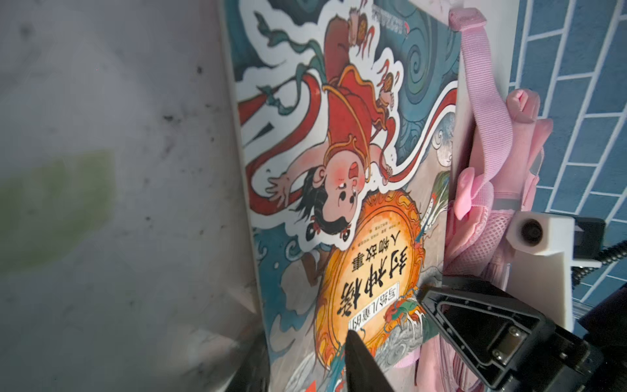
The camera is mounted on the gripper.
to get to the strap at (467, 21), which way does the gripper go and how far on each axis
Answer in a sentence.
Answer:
In the end effector's own frame, reaching the strap at (467, 21) takes a move of 115 millimetres right, 131 millimetres up and 130 millimetres forward.
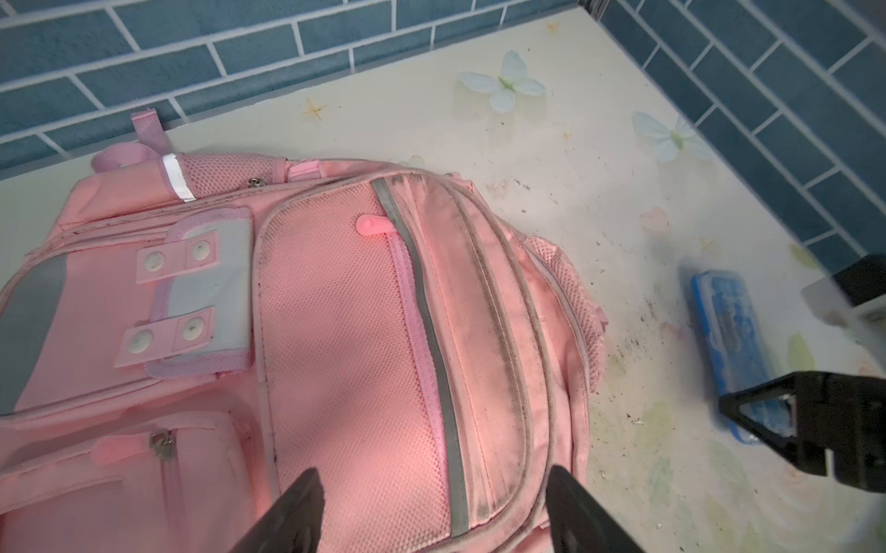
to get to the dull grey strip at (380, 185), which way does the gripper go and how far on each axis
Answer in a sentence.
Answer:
In the end effector's own frame, reaching the dull grey strip at (380, 185) takes a move of 35 millimetres left, 57 millimetres up and 179 millimetres forward.
